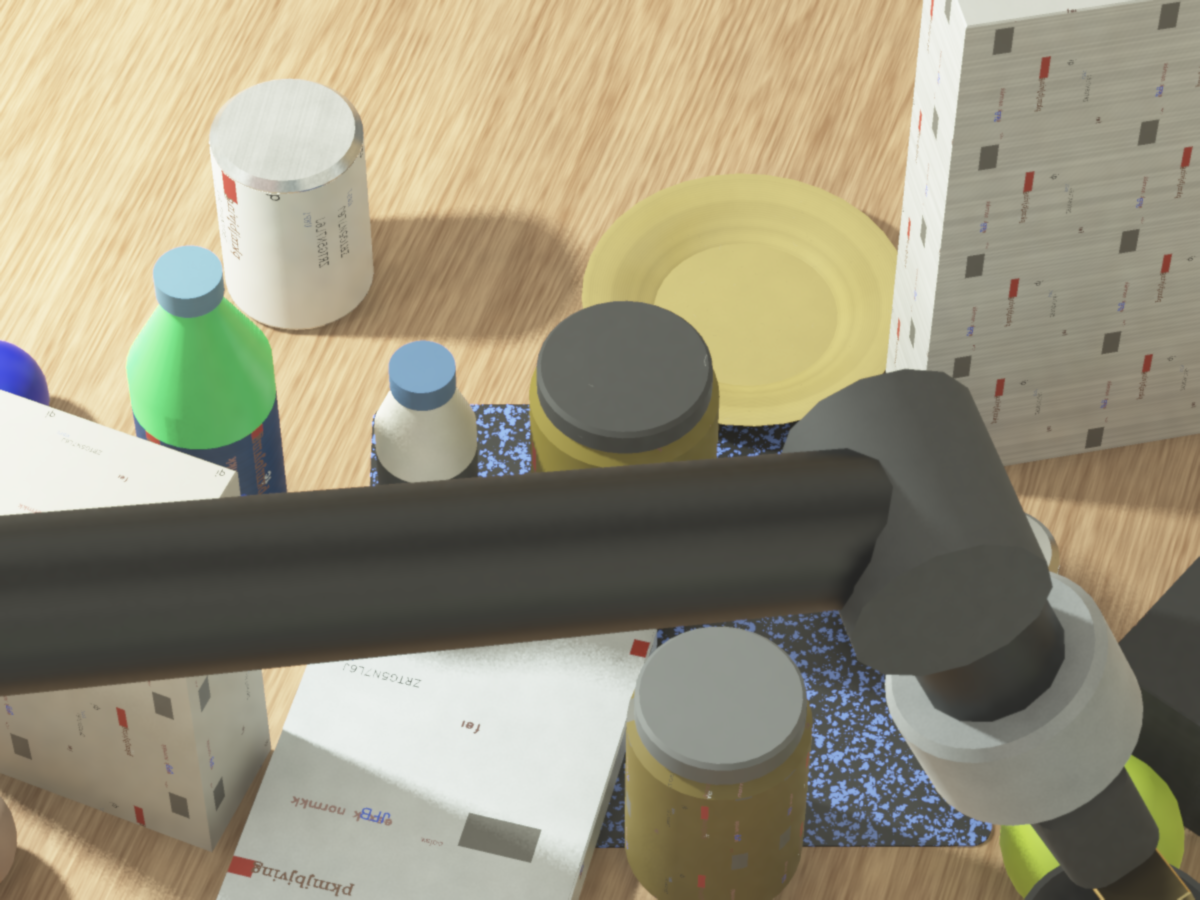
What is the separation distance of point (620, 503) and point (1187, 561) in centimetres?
80.7

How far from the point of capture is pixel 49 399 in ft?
5.938

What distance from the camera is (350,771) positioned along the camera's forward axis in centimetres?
165.2

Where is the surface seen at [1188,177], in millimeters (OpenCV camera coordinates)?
(261, -121, 1640)

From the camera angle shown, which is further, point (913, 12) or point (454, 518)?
point (913, 12)

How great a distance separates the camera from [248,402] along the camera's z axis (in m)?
1.626

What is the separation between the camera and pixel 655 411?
162.1cm

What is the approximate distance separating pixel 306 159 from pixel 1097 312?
1.249 ft

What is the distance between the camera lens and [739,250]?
1.863m

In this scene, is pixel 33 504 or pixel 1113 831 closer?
pixel 1113 831

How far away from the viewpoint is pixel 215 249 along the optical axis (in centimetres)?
186.9

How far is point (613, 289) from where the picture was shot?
183.5 centimetres

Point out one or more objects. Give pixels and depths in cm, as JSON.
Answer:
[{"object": "can", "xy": [292, 203], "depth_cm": 175.8}]

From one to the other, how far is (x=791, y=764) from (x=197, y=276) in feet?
1.080

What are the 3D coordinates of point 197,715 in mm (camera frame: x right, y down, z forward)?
(-171, 113, 1571)

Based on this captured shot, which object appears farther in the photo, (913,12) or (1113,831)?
(913,12)

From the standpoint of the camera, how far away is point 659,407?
1.622 metres

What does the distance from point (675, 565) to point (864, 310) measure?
84.7cm
